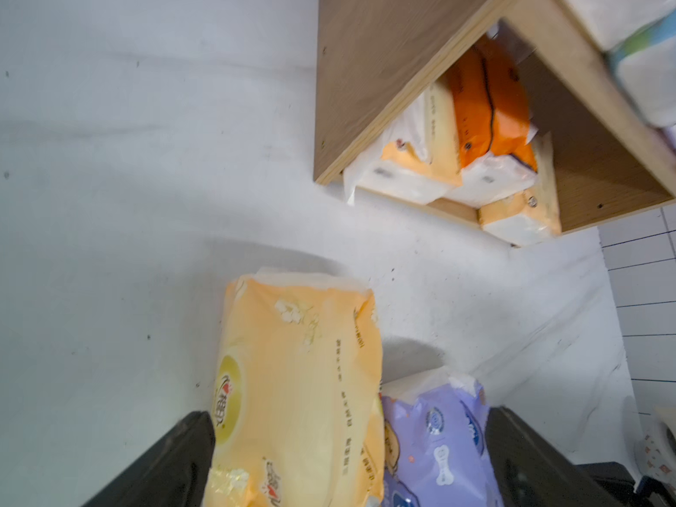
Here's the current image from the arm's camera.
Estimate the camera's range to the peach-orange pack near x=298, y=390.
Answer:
~15.0 cm
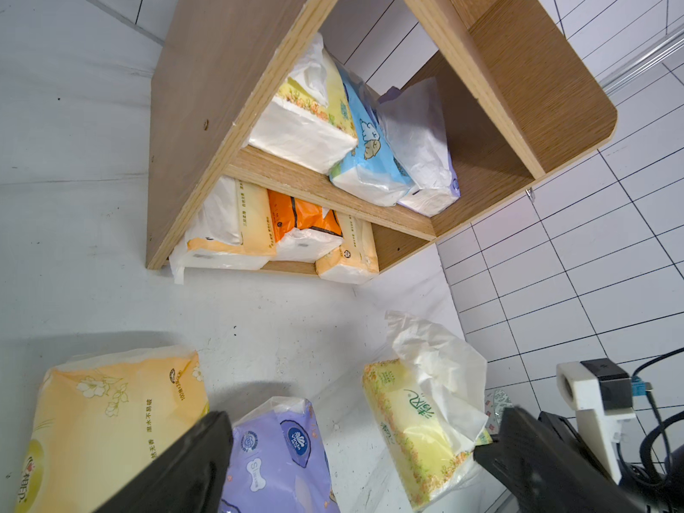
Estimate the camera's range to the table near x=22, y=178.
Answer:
~26.5 cm
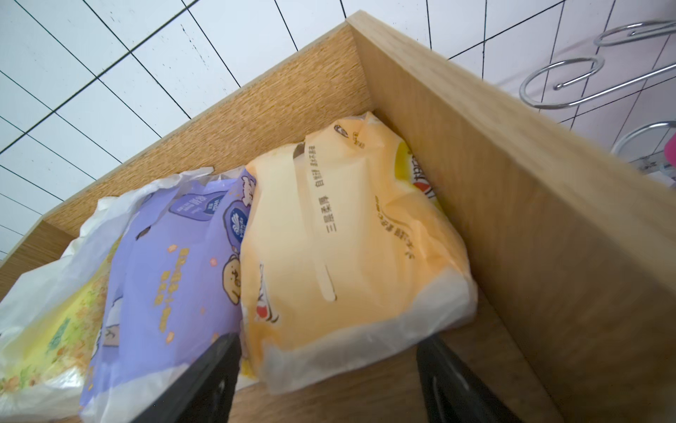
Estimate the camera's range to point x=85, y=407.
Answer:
~10.8 cm
